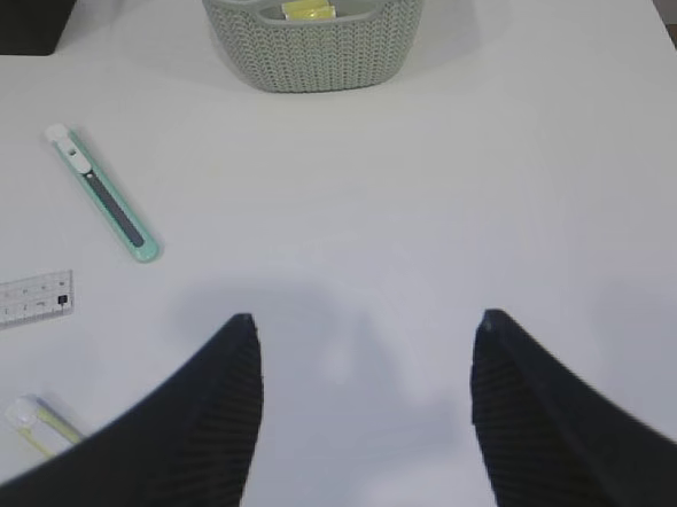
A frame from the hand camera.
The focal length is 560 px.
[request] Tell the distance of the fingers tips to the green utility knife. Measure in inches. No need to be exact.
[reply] 12 inches
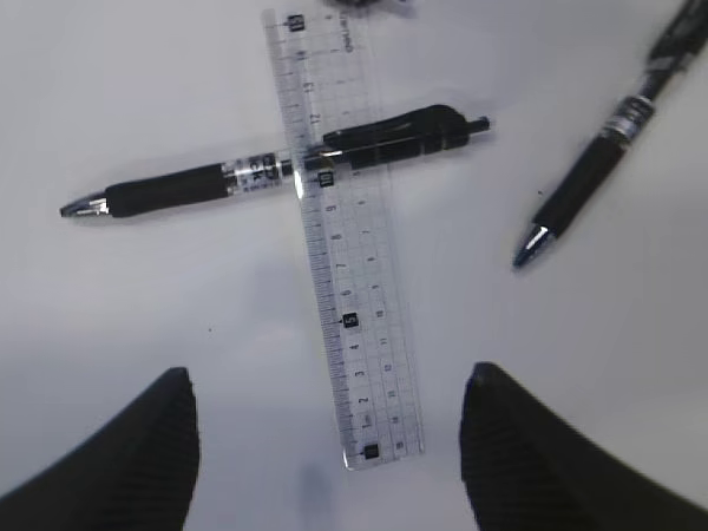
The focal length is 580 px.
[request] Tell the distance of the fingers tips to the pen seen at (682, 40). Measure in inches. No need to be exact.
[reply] 7 inches
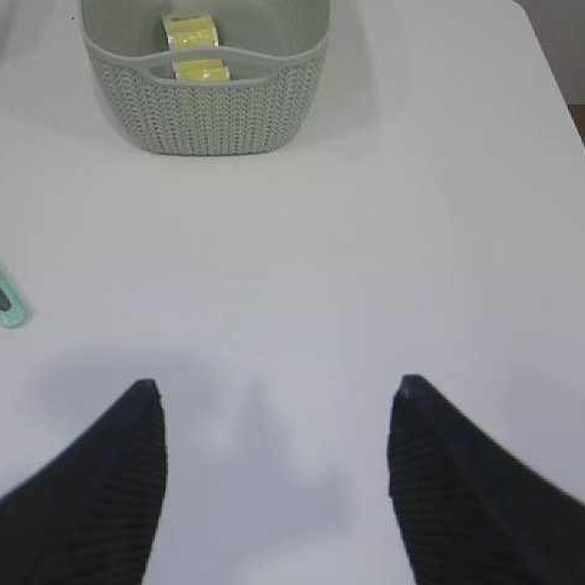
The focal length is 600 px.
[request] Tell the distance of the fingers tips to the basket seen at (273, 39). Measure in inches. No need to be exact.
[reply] 17 inches
